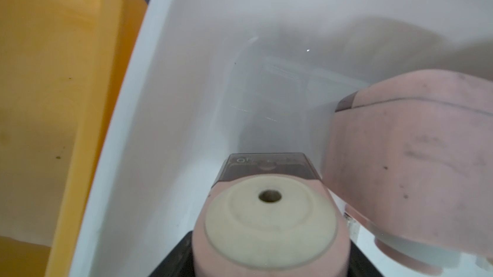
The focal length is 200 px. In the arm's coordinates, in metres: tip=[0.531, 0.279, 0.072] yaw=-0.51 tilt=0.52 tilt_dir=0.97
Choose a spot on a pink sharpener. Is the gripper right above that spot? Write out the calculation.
Pink sharpener: pixel (270, 227)
Spot straight below the gripper: (262, 205)
Gap right in the image ≈ -0.001 m
Gap up in the image ≈ 0.018 m (as if seen from straight overhead; perspective puts the point's pixel below the landing spot)
Image right, in the arm's axes = (cos(yaw), sin(yaw)) = (cos(-0.51), sin(-0.51)) = (0.873, -0.488)
Image up, in the arm's axes = (-sin(yaw), cos(yaw)) = (0.488, 0.873)
Move = gap right × image right + gap up × image up = -0.001 × (0.873, -0.488) + 0.018 × (0.488, 0.873) = (0.008, 0.016) m
New position = tip + move = (0.531, 0.279) + (0.008, 0.016) = (0.539, 0.295) m
Distance to move = √(0.008² + 0.016²) = 0.018 m
Lined up (within 0.02 m)? 0.018 < 0.02, so yes
